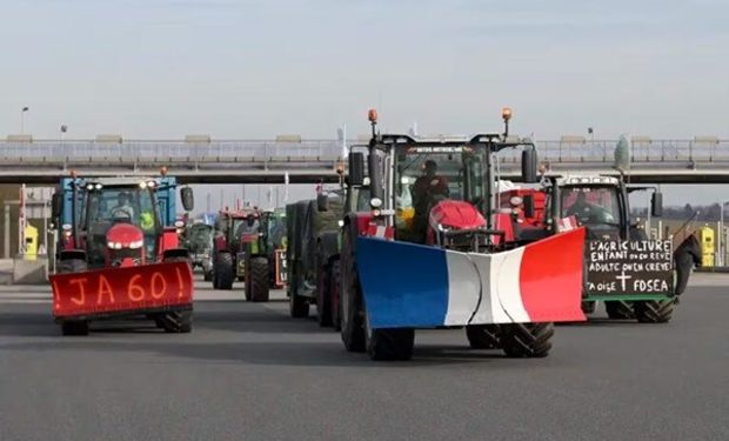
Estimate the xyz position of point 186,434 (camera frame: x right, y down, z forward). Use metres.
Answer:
(-1.29, 1.56, 11.17)

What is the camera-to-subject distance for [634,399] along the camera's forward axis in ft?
43.1

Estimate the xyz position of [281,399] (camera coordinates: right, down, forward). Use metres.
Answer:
(-0.72, 1.56, 13.43)

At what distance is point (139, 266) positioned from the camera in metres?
22.4

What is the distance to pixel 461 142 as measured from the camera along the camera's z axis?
1933cm

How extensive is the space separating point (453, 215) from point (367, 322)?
1.59 metres

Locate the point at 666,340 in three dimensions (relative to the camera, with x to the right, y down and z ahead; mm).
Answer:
(4077, 1621, 20781)

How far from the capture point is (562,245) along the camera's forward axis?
16641 mm

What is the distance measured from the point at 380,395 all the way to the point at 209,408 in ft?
5.42

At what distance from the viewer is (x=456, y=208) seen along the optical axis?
58.6 ft

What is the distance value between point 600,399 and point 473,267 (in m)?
3.37

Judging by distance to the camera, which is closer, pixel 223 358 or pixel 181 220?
pixel 223 358

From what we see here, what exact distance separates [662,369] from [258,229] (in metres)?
26.5

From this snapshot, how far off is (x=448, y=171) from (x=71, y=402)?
7.11 metres

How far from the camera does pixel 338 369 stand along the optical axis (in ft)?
53.7

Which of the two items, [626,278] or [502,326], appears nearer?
[502,326]

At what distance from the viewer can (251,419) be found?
12.0 metres

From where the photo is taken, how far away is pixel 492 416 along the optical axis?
39.3 ft

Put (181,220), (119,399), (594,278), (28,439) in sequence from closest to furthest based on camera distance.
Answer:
(28,439) < (119,399) < (594,278) < (181,220)

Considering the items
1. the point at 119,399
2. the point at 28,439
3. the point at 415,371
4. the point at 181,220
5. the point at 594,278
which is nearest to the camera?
the point at 28,439

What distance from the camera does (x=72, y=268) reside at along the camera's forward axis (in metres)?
23.6

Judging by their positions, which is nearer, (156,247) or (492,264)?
(492,264)

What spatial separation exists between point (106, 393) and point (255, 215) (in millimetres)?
31028
